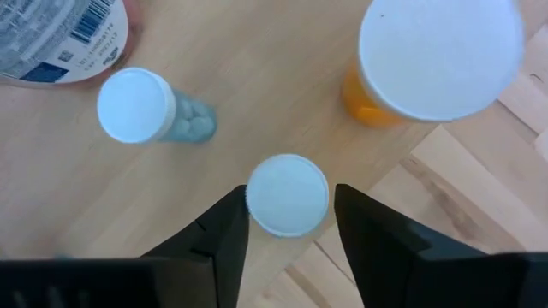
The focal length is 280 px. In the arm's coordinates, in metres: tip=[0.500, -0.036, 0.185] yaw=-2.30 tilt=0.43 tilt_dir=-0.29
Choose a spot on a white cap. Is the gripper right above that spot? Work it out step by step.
White cap: pixel (288, 188)
Spot straight below the gripper: (298, 198)
Error right in the picture ≈ -0.001 m
Error up in the picture ≈ 0.006 m
Picture right, in the arm's axes = (cos(yaw), sin(yaw)) = (cos(-2.30), sin(-2.30)) = (-0.666, -0.746)
Picture up, in the arm's axes = (-sin(yaw), cos(yaw)) = (0.746, -0.666)
Move = error right * picture right + error up * picture up = -0.001 * (-0.666, -0.746) + 0.006 * (0.746, -0.666) = (0.005, -0.003) m
Target = tip + move = (0.500, -0.036) + (0.005, -0.003) = (0.505, -0.039) m
Distance to move = sqrt(0.005^2 + (-0.003)^2) = 0.006 m
Lined up (within 0.02 m)? 0.006 < 0.02, so yes
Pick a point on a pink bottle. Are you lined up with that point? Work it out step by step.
Pink bottle: pixel (69, 39)
Spot straight below the gripper: (298, 198)
Error right in the picture ≈ -0.099 m
Error up in the picture ≈ 0.067 m
Picture right, in the arm's axes = (cos(yaw), sin(yaw)) = (cos(-2.30), sin(-2.30)) = (-0.666, -0.746)
Picture up, in the arm's axes = (-sin(yaw), cos(yaw)) = (0.746, -0.666)
Move = error right * picture right + error up * picture up = -0.099 * (-0.666, -0.746) + 0.067 * (0.746, -0.666) = (0.116, 0.029) m
Target = tip + move = (0.500, -0.036) + (0.116, 0.029) = (0.616, -0.007) m
Distance to move = sqrt(0.116^2 + 0.029^2) = 0.120 m
Lined up (within 0.02 m)? 0.120 >= 0.02, so no
